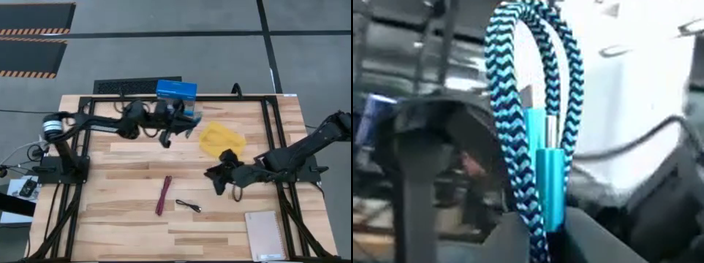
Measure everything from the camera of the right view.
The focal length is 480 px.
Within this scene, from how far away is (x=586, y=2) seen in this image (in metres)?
4.817

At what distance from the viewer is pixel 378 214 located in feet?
6.401

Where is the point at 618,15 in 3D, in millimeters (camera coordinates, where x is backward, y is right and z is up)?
(-4717, 859, 1121)

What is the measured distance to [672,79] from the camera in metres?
4.865

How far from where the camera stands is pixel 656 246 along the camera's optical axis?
0.966ft

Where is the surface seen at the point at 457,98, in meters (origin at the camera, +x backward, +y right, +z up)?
(-0.480, -0.073, 0.033)

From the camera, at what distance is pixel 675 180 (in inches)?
11.93

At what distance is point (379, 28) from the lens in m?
4.526

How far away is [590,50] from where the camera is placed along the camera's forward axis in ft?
15.733

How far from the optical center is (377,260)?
164.5cm

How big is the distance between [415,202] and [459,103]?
121 millimetres

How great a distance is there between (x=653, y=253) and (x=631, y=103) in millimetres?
4366

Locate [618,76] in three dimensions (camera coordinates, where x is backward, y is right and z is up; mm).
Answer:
(-4593, 840, 514)

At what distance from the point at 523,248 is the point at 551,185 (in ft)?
0.061

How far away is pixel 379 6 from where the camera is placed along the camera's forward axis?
4546 millimetres
